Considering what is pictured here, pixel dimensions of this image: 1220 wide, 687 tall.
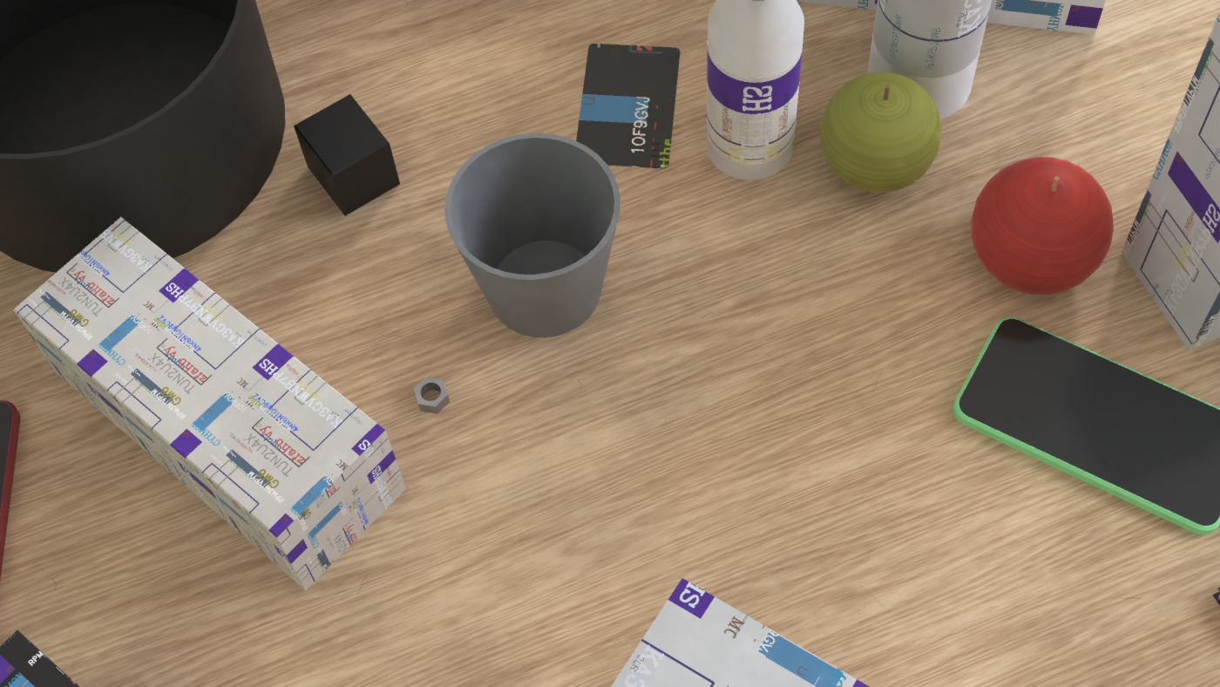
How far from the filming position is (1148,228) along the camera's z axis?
88.5 cm

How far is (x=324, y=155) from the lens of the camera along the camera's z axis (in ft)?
3.04

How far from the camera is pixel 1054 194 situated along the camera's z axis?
34.03 inches

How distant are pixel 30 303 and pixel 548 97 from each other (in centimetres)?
31.3

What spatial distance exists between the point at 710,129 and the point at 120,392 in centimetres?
34.3

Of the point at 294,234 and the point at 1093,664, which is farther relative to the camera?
the point at 294,234

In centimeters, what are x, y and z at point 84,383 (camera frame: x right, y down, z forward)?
(-26.6, 2.0, 86.7)

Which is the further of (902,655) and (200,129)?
(200,129)

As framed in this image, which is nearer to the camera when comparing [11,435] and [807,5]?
[11,435]

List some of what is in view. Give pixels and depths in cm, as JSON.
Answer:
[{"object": "card", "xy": [629, 104], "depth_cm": 98.5}, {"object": "box", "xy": [214, 400], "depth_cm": 82.5}]

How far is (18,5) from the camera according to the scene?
1003 millimetres

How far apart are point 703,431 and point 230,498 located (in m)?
0.24

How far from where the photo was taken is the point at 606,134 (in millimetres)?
975

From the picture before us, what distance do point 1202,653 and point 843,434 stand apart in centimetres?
20.1

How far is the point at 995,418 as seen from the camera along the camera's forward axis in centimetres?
86.9

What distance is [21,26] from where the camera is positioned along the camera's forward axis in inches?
39.96

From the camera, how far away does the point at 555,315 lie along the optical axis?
885mm

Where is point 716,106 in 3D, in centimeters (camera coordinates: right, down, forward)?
(5.7, -12.6, 91.5)
